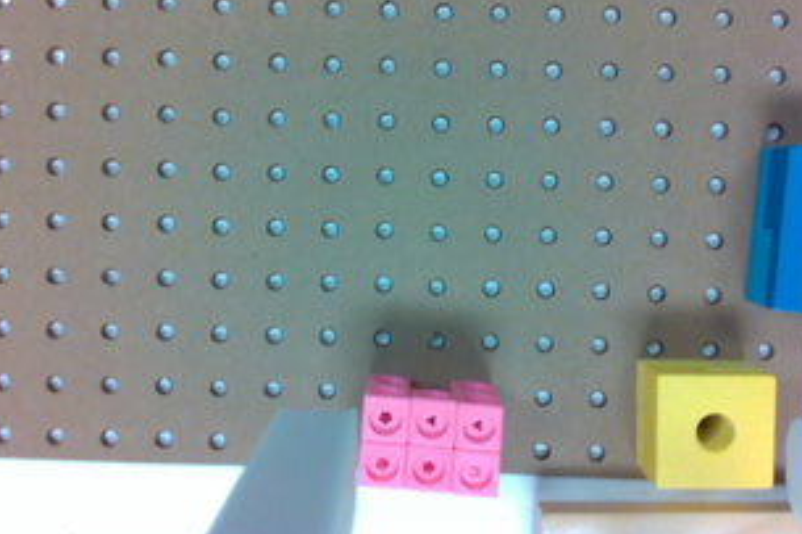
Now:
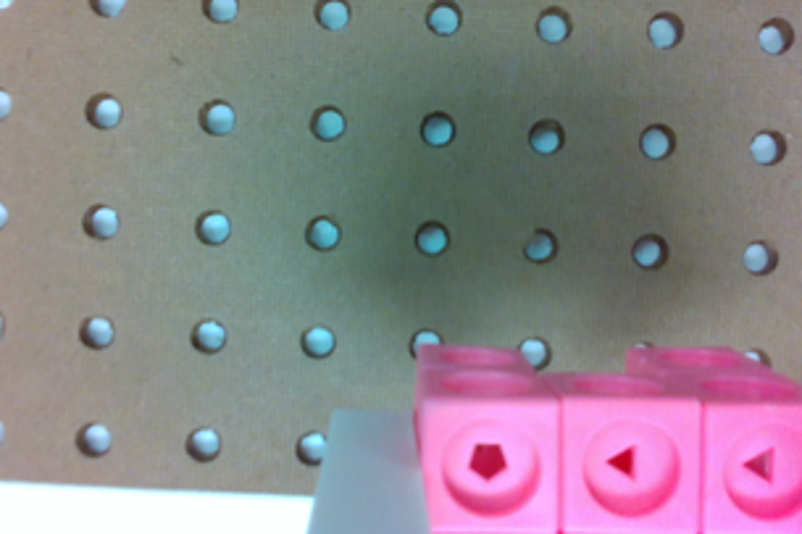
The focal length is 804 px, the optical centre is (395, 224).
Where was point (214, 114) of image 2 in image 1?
[272, 279]
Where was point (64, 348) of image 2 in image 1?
[202, 396]
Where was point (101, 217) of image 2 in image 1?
[218, 331]
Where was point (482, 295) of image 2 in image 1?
[407, 366]
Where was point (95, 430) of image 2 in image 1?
[218, 436]
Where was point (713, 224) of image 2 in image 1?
[520, 328]
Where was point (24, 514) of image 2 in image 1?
[183, 479]
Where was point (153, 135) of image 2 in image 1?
[243, 291]
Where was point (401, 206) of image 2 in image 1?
[365, 322]
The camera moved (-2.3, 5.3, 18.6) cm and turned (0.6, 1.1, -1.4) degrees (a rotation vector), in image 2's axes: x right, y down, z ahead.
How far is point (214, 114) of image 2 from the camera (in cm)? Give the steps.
Match in image 1: (272, 279)
Lens distortion: small
Corrected for the turn = (272, 279) rotated by (-0.6, -1.1, 1.4) degrees = (255, 284)
Disparity in y = 284 - 114 = 170 px
Pixels from centre = 284 - 224 = 60 px
Depth = (focal length * move down - pixels from centre * move ahead) / disparity = (804 * 5.3 - 60 * 18.6) / 170 = (4261.2 - 1116) / 170 = 3145.2 / 170 = 18.5 cm
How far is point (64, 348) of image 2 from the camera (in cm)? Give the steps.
Match in image 1: (202, 396)
Lens distortion: small
Corrected for the turn = (202, 396) rotated by (-0.6, -1.1, 1.4) degrees = (181, 401)
Disparity in x = 181 - 64 = 117 px
Pixels from centre = 181 - 395 = -214 px
Depth = (focal length * move right - pixels from centre * move ahead) / disparity = (804 * (-2.3) - (-214) * 18.6) / 117 = (-1849.2 - (-3980.4)) / 117 = 2131.2 / 117 = 18.2 cm
